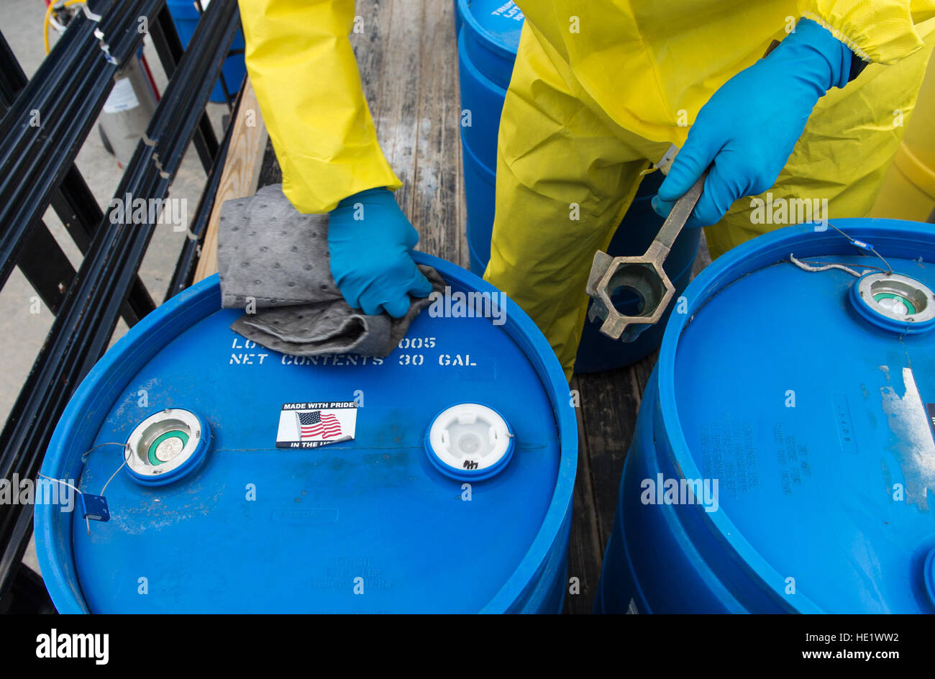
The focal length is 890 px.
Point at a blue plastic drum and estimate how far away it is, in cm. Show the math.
Location: (316, 467)
Opposite edges: (47, 474), (574, 452)
Apparent size = √((574 - 47)² + (474 - 452)²) = 527 px
Physical size ≈ 52.2 cm
Depth = focal length × physical size / apparent size = 890 × 52.2 / 527 = 88.2 cm
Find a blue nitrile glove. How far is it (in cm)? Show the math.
Location: (756, 124)
Opposite edges: (666, 215), (832, 36)
Apparent size = √((832 - 666)² + (215 - 36)²) = 244 px
Physical size ≈ 27.0 cm
Depth = focal length × physical size / apparent size = 890 × 27.0 / 244 = 98.5 cm
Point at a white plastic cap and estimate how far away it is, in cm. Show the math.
Location: (470, 441)
Opposite edges: (427, 439), (513, 441)
Apparent size = √((513 - 427)² + (441 - 439)²) = 86 px
Physical size ≈ 8.5 cm
Depth = focal length × physical size / apparent size = 890 × 8.5 / 86 = 88.0 cm
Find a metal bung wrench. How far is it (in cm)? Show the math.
Location: (639, 275)
Opposite edges: (603, 333), (706, 170)
Apparent size = √((706 - 603)² + (333 - 170)²) = 193 px
Physical size ≈ 20.9 cm
Depth = focal length × physical size / apparent size = 890 × 20.9 / 193 = 96.4 cm
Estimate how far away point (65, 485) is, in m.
0.861
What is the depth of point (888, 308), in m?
0.912
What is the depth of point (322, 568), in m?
0.829
